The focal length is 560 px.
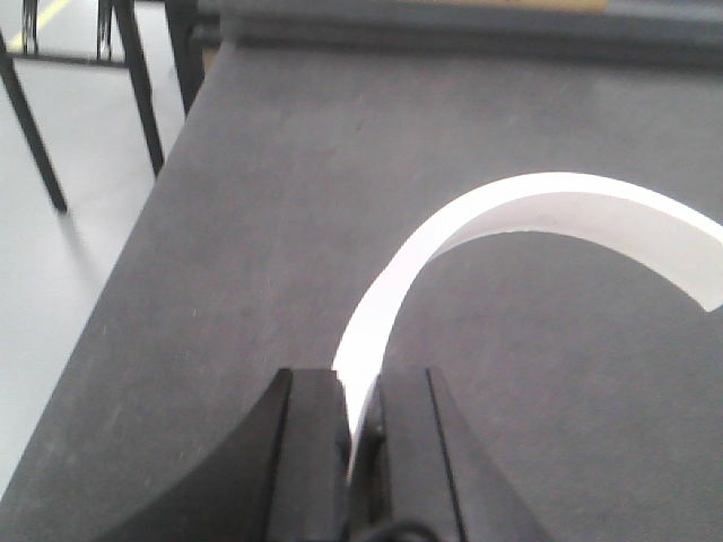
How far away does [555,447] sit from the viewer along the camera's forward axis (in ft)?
1.323

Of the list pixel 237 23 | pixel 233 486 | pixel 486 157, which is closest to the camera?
pixel 233 486

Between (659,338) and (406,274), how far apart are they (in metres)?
0.422

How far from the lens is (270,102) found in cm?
74.6

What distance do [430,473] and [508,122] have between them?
702 millimetres

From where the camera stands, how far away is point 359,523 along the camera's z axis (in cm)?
8.4

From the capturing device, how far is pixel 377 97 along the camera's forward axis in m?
0.760

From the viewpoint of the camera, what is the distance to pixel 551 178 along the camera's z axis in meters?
0.165

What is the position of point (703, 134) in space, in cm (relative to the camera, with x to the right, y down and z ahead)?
(45.1, -14.1, 71.4)

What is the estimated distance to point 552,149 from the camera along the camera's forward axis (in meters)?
0.684

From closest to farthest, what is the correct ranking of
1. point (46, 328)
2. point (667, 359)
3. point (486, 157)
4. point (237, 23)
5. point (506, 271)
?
point (667, 359), point (506, 271), point (486, 157), point (237, 23), point (46, 328)

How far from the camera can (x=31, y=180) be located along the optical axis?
1845mm

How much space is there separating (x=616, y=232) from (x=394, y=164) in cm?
49.0

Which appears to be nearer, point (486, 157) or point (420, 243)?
point (420, 243)

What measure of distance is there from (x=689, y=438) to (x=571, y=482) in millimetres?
103

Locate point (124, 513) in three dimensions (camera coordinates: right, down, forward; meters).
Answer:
(-0.144, 0.174, 0.368)

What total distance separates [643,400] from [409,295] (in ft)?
0.654

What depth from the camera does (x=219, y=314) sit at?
1.600 feet

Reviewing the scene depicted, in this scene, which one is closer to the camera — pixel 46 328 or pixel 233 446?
pixel 233 446

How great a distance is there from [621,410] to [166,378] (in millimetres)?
350

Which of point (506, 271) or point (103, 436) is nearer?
point (103, 436)

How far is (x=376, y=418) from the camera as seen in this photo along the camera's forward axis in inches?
3.56

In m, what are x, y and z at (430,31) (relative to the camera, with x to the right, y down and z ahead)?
(0.124, -0.317, 0.829)
